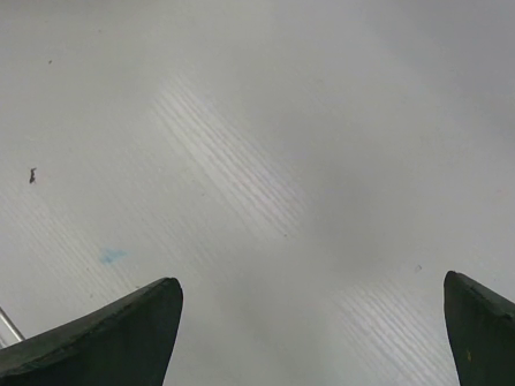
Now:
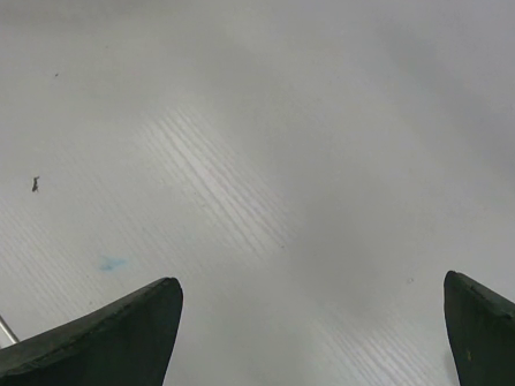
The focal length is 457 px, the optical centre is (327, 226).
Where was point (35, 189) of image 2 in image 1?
[32, 181]
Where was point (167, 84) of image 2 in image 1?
[163, 68]
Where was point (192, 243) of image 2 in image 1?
[193, 233]
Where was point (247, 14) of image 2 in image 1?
out of view
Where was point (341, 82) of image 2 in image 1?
[345, 60]
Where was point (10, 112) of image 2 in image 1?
[5, 102]
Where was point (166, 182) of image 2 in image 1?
[164, 171]
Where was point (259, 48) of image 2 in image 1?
[258, 27]
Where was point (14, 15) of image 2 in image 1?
[4, 0]
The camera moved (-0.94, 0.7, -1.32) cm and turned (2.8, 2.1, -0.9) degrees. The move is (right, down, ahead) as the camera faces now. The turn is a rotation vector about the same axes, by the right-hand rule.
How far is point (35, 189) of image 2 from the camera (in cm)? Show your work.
Match in image 1: (32, 181)
Lens distortion: small
With the camera's turn undone = (32, 181) rotated by (-2.8, -2.1, 0.9) degrees = (10, 198)
Disparity in x = 10 - 35 = -25 px
Pixels from centre = 10 - 327 = -317 px
Depth = (focal length × move right - pixels from centre × move ahead) / disparity = (457 × (-0.94) - (-317) × (-1.32)) / (-25) = (-429.58 - 418.44) / (-25) = -848.02 / (-25) = 33.9 cm
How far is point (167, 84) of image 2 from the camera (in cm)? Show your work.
Match in image 1: (163, 68)
Lens distortion: small
With the camera's turn undone = (163, 68) rotated by (-2.8, -2.1, 0.9) degrees = (149, 88)
Disparity in x = 149 - 167 = -18 px
Pixels from centre = 149 - 327 = -178 px
Depth = (focal length × move right - pixels from centre × move ahead) / disparity = (457 × (-0.94) - (-178) × (-1.32)) / (-18) = (-429.58 - 234.96) / (-18) = -664.54 / (-18) = 36.9 cm
